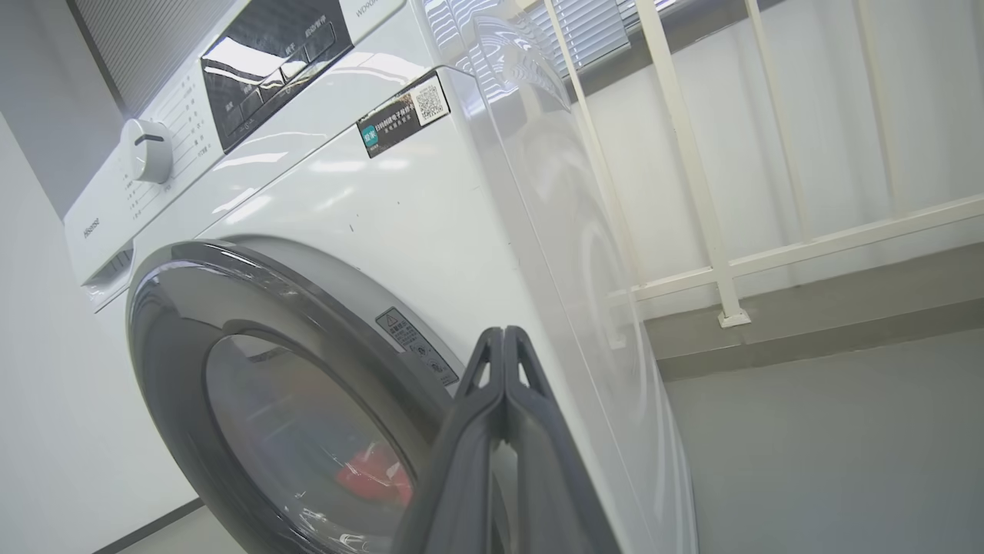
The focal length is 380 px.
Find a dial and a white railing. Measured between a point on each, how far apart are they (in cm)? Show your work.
Dial: at (145, 149), depth ≈ 31.8 cm
White railing: at (691, 153), depth ≈ 82.9 cm
Gap across the image ≈ 77.5 cm
Depth gap = 82.9 − 31.8 = 51.1 cm
Straight-line distance = √(gap across the image² + depth gap²) = √(77.5² + 51.1²) = 92.8 cm
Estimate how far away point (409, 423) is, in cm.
24.8
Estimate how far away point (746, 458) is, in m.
0.671
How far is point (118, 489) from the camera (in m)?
1.326
